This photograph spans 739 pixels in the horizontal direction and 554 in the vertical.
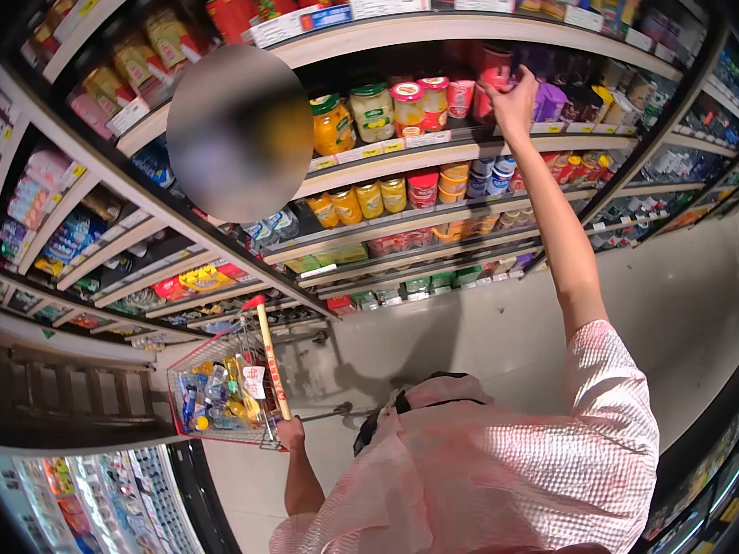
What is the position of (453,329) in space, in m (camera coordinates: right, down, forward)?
(0.525, 0.331, 1.702)

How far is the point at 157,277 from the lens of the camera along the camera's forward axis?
0.80 m

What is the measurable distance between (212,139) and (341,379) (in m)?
1.52

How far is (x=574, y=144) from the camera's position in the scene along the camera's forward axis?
1.783ft

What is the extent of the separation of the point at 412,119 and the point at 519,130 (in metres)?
0.20

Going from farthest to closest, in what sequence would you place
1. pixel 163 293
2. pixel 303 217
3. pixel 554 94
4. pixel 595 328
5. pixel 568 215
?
pixel 163 293
pixel 303 217
pixel 554 94
pixel 568 215
pixel 595 328

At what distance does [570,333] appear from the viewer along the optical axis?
336 millimetres

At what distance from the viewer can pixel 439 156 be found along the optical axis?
530 millimetres

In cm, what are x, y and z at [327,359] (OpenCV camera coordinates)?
(-26.3, 51.8, 172.7)

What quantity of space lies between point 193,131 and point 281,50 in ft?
1.22

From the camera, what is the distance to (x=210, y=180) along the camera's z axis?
546mm

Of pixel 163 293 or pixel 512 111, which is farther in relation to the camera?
pixel 163 293

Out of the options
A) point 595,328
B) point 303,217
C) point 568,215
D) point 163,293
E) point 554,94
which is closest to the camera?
point 595,328

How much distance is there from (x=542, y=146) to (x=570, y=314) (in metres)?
0.44

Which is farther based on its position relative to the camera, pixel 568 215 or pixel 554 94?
pixel 554 94

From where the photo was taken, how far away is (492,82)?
0.41 metres

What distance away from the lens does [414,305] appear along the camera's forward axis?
5.654 ft

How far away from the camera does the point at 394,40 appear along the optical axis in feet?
0.87

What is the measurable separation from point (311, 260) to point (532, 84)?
3.001 feet

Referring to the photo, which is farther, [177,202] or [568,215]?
[177,202]

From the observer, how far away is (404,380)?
1.67 meters

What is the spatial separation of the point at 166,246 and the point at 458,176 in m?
0.95

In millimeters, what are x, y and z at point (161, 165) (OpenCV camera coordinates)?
(-474, -253, 480)
